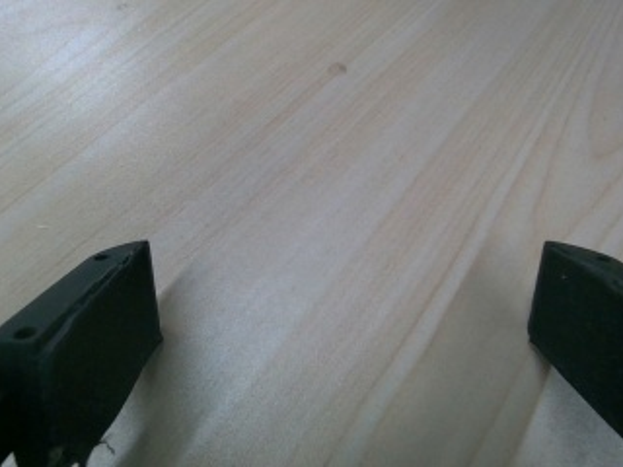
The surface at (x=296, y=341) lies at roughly 10.0 centimeters from the camera.
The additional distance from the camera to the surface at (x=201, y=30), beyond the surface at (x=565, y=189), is 2.9 centimeters.
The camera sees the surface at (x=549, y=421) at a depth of 9.3 centimeters.
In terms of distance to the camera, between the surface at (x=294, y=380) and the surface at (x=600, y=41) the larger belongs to the surface at (x=600, y=41).
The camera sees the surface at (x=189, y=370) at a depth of 9.7 centimeters.
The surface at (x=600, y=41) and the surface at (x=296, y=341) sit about 14.8 centimeters from each other.
